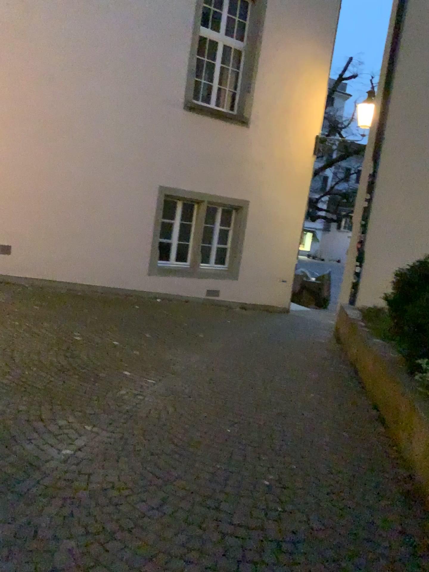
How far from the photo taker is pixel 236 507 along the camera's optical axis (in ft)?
8.24

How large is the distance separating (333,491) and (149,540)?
1.17m

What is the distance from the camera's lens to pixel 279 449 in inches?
129

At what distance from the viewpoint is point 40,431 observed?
122 inches

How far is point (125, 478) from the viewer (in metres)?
2.68

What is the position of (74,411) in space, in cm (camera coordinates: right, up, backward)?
(-103, -97, -349)

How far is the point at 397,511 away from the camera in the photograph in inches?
104

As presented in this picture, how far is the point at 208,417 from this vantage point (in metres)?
3.72

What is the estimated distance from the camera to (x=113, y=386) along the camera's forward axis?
13.5 feet

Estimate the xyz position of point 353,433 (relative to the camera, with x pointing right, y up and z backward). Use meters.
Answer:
(1.10, -1.21, -3.74)

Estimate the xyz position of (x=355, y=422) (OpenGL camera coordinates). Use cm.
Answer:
(119, -120, -399)

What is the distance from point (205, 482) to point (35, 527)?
37.2 inches

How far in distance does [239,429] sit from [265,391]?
1.05m

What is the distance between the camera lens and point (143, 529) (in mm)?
2250

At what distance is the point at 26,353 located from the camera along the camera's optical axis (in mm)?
4422
